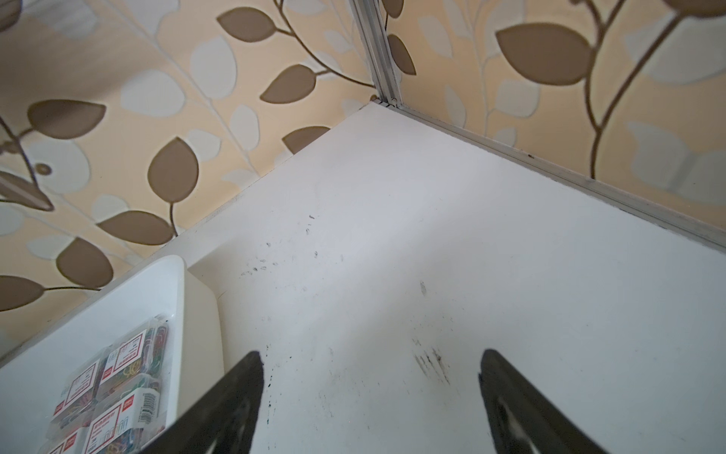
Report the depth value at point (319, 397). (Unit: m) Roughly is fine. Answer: 0.21m
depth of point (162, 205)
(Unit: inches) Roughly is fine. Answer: 19in
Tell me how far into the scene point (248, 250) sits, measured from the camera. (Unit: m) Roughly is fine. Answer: 0.38m
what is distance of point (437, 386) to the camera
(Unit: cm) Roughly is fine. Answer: 19cm
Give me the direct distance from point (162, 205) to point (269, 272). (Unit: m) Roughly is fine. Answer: 0.30m
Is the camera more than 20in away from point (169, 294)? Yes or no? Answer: No
